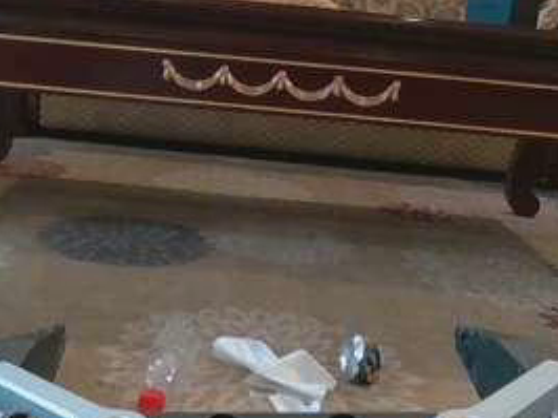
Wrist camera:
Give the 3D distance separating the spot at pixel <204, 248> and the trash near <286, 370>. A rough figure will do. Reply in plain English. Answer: Between the spot at pixel <204, 248> and the trash near <286, 370>, the distance is 0.6 m.
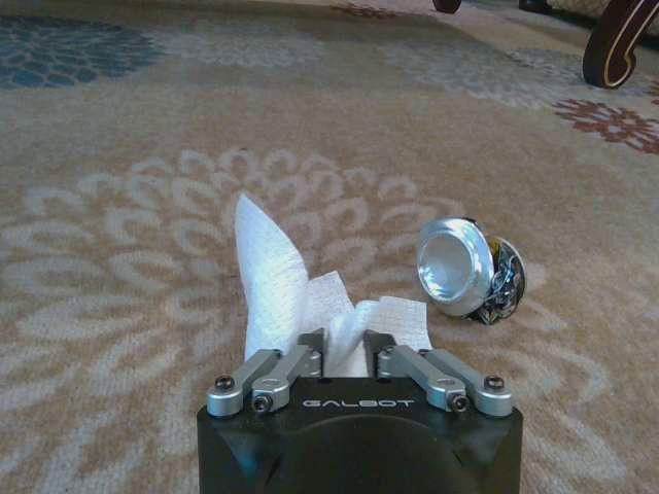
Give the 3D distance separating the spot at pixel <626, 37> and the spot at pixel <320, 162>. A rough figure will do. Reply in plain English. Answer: Between the spot at pixel <626, 37> and the spot at pixel <320, 162>, the distance is 0.7 m.
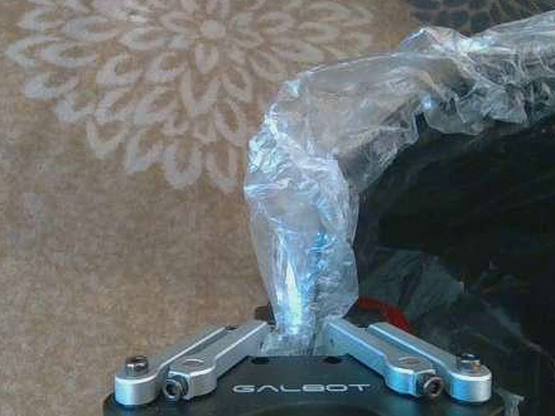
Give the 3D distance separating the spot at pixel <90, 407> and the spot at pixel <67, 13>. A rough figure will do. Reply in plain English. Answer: Between the spot at pixel <90, 407> and the spot at pixel <67, 13>, the distance is 0.4 m.
